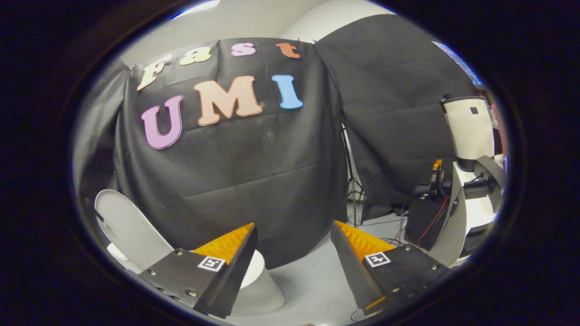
distance from the point at (190, 82) to the point at (267, 236)?
[A] 120.6 centimeters
[B] 81.6 centimeters
Answer: [A] 120.6 centimeters
nearer the camera? the point at (361, 94) or the point at (192, 79)
[A] the point at (361, 94)
[B] the point at (192, 79)
Answer: [B] the point at (192, 79)
What depth would a depth sensor at the camera report for the point at (229, 181)?
[A] 126.6 centimeters
[B] 43.4 centimeters
[C] 74.1 centimeters
Answer: [C] 74.1 centimeters
Tell me the distance from the viewpoint to the point at (314, 146).
[A] 54.4 centimeters
[B] 88.9 centimeters
Answer: [B] 88.9 centimeters
The point at (314, 146) and the point at (229, 181): distance?
[A] 214.9 centimeters
[B] 85.9 centimeters
[C] 54.3 centimeters
[D] 135.9 centimeters
Answer: [C] 54.3 centimeters
What is the distance between the camera and the point at (291, 211)?
[A] 47.6 centimeters
[B] 14.8 centimeters
[C] 26.5 centimeters
[D] 85.5 centimeters
Answer: [D] 85.5 centimeters
Looking at this photo, what's the depth of the point at (267, 236)?
[A] 80.3 centimeters
[B] 159.2 centimeters
Answer: [A] 80.3 centimeters
